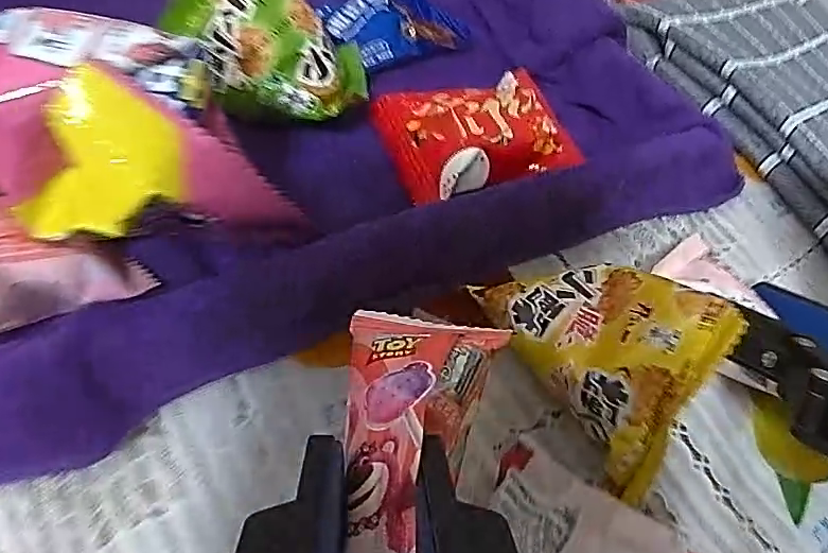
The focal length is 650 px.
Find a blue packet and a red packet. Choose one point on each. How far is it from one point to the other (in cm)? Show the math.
Blue packet: pixel (391, 26), depth: about 26.3 cm
Red packet: pixel (471, 137), depth: about 22.0 cm
Offset in the image plane: about 6.5 cm
Depth offset = 26.3 - 22.0 = 4.3 cm
Total distance = sqrt(offset in the image plane^2 + depth offset^2) = sqrt(6.5^2 + 4.3^2) = 7.8 cm
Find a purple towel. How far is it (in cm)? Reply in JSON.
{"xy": [192, 317], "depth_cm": 15.1}
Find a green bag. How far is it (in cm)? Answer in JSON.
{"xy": [261, 41], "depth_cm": 20.5}
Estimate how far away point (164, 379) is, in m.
0.158
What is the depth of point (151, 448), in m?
0.164
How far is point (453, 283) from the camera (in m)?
0.202
